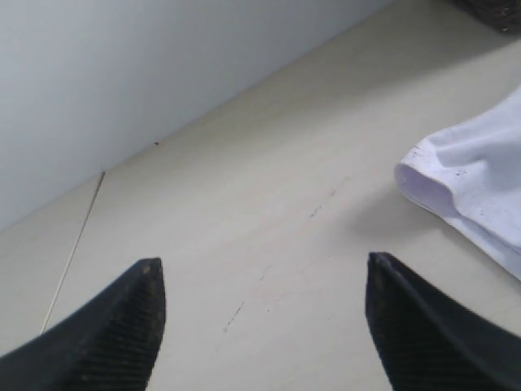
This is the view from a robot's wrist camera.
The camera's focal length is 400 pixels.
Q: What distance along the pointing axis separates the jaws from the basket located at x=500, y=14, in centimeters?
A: About 34.6 cm, forward only.
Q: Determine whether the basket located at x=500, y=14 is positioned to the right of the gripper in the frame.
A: yes
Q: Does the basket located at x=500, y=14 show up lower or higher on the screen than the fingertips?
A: The basket located at x=500, y=14 is higher in the camera image.
